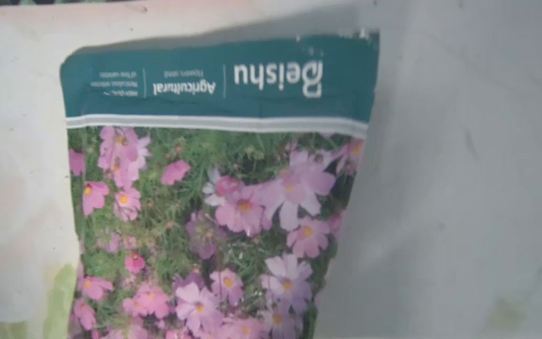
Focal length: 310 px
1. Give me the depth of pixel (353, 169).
9.3 cm.
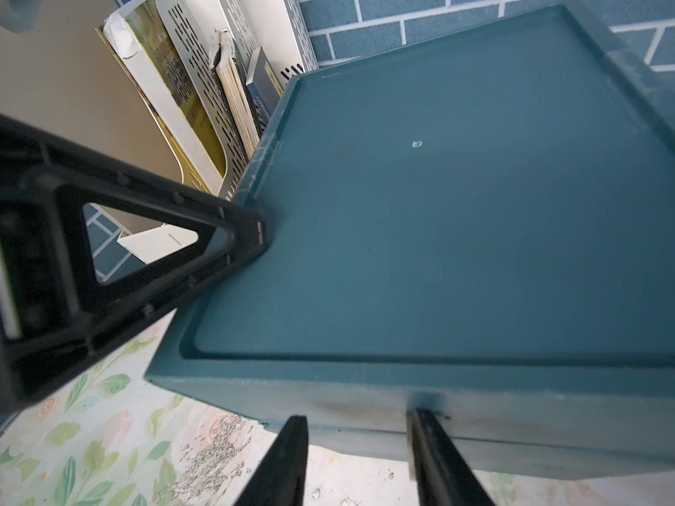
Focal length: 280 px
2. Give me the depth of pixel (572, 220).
8.9 cm.
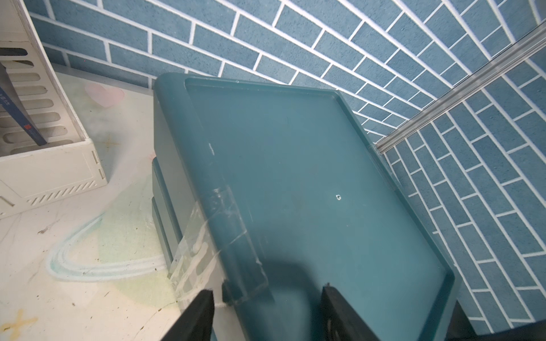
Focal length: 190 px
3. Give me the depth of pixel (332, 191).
13.9 cm.
